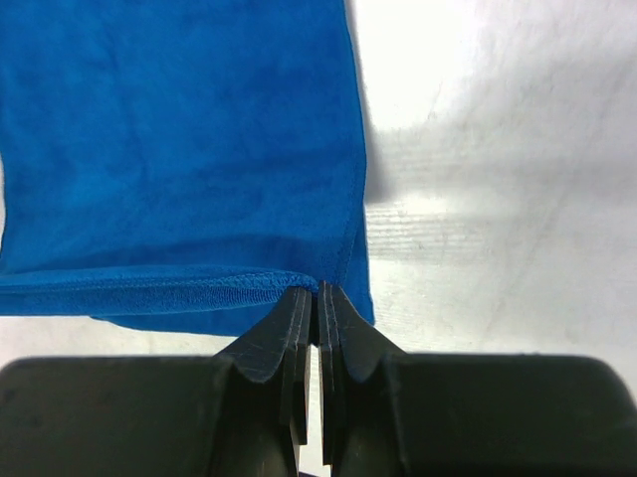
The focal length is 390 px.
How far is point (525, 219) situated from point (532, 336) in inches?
2.86

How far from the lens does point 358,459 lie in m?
0.06

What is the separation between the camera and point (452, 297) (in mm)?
238

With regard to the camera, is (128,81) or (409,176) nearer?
(409,176)

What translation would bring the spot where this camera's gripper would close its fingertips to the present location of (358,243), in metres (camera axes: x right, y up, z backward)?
(0.029, 0.015, -0.092)

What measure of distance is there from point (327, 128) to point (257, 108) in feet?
0.15

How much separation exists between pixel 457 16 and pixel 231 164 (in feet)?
0.49

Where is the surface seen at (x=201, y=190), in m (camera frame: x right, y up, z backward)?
(-0.077, 0.032, -0.263)

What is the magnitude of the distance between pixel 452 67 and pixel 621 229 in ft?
0.38

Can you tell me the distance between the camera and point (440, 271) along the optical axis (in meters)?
0.23

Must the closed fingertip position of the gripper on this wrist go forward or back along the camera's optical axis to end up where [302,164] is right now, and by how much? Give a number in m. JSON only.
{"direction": "forward", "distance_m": 0.087}

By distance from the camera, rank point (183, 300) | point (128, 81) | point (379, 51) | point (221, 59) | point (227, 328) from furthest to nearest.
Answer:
1. point (227, 328)
2. point (128, 81)
3. point (221, 59)
4. point (379, 51)
5. point (183, 300)

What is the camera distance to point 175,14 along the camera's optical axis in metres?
0.23

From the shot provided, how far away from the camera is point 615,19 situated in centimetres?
16.7

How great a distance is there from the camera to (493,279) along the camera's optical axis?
0.739 feet

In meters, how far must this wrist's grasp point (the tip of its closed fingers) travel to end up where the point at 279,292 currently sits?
0.01

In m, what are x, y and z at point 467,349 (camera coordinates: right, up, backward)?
(0.095, -0.071, -0.246)

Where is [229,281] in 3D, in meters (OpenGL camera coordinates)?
(-0.033, -0.017, -0.150)

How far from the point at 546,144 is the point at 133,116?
251mm

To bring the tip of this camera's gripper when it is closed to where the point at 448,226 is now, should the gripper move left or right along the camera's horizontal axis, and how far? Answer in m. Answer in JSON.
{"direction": "right", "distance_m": 0.078}

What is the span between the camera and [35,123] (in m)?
0.29

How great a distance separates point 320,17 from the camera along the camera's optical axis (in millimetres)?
207

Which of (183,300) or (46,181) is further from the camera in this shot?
(46,181)

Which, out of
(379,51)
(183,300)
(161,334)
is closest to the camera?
(183,300)

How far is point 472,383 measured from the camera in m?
0.03

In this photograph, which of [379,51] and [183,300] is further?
[379,51]

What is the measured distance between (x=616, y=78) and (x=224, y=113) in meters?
0.20
